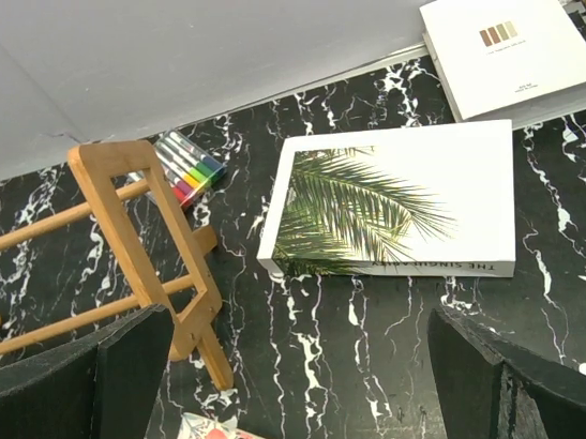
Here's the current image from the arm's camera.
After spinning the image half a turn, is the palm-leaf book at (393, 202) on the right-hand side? no
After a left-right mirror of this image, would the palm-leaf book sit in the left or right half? left
